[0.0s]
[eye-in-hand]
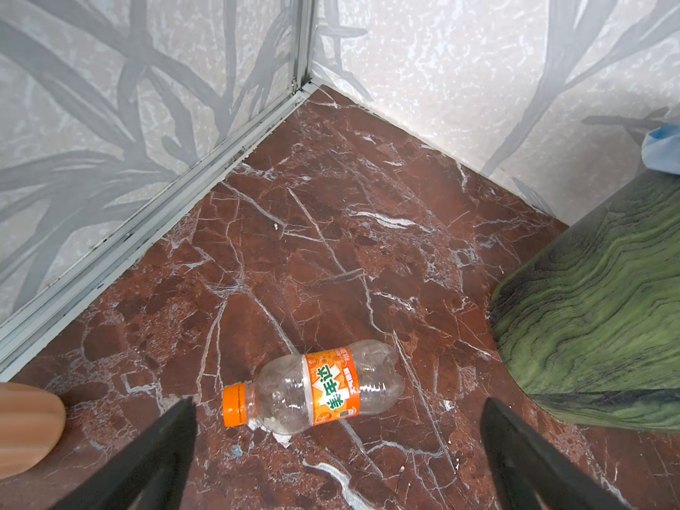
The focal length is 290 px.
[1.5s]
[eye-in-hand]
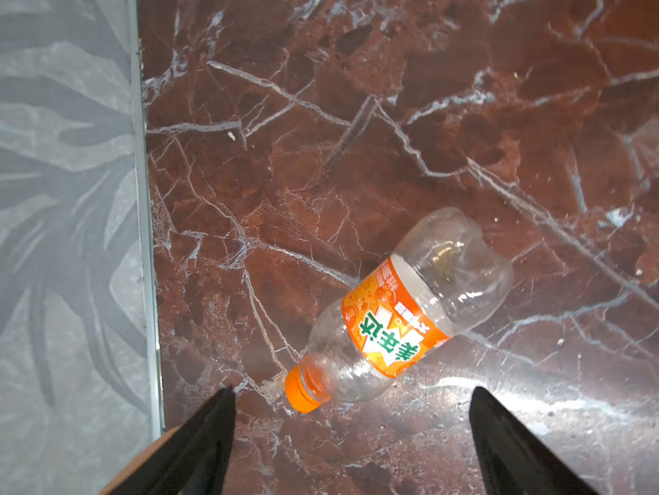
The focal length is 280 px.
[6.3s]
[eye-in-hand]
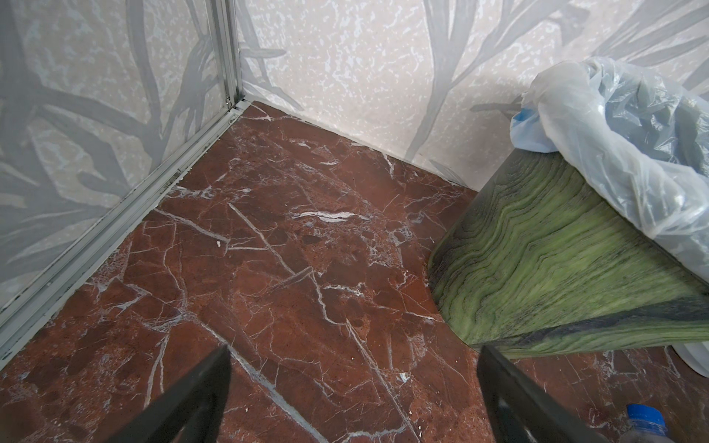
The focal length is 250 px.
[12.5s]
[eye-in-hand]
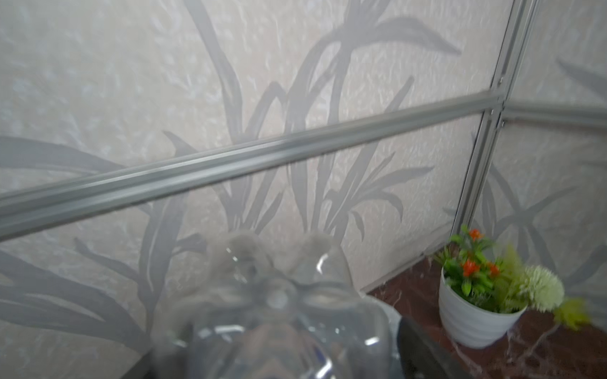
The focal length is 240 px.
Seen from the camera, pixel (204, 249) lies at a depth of 367 mm.
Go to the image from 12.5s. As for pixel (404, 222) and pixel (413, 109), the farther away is pixel (404, 222).
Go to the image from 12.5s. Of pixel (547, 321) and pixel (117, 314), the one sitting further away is pixel (547, 321).
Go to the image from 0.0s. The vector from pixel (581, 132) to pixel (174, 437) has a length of 566 mm.
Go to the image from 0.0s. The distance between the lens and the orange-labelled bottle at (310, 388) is 241 mm.
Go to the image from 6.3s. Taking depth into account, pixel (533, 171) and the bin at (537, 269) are 78 mm apart.
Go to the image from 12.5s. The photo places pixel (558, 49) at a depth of 490 mm.
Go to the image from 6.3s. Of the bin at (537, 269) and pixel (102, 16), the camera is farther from pixel (102, 16).
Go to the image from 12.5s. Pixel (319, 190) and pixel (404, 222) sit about 293 mm from each other.
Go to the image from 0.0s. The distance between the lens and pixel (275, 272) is 342 mm.
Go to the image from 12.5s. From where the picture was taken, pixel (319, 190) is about 442 mm away.
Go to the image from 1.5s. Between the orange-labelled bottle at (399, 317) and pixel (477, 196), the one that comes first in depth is the orange-labelled bottle at (399, 317).
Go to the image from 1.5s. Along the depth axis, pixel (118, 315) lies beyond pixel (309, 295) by 115 mm.
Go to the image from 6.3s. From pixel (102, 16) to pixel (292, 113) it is 286 mm.
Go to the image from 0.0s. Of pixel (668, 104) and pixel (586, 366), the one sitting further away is pixel (668, 104).
